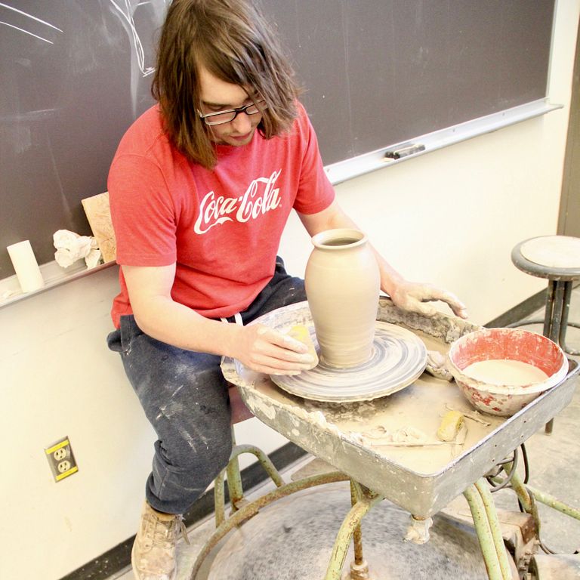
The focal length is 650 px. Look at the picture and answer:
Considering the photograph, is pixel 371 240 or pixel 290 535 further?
pixel 371 240

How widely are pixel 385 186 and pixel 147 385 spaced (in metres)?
1.11

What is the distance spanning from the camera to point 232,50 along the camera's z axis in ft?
3.55

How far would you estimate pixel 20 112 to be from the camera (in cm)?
129

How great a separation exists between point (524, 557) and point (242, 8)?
1291mm

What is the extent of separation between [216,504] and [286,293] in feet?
1.87

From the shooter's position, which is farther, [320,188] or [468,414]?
[320,188]

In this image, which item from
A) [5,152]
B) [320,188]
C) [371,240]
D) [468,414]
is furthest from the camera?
[371,240]

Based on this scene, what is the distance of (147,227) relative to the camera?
1.23 m

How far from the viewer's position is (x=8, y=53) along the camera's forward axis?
125 cm

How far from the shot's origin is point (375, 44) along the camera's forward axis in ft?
6.08

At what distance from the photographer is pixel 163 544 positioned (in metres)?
1.39

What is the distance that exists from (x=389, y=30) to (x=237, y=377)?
1.22 meters

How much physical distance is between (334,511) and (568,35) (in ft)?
6.77

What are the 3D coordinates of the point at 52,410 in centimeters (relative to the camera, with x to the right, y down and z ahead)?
(-58, 29, 157)

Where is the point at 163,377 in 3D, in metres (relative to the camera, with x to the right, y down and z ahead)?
(-0.25, 0.18, 1.30)

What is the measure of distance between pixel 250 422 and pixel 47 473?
24.1 inches

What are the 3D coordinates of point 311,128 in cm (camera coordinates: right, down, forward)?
(5, -37, 150)

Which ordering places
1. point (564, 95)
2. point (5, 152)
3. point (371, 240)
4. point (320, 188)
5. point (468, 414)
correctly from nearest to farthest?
point (468, 414) → point (5, 152) → point (320, 188) → point (371, 240) → point (564, 95)

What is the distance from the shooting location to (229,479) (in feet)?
5.16

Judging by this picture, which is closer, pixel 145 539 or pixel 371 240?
pixel 145 539

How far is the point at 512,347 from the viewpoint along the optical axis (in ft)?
3.85

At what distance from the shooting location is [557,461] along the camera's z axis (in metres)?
2.06
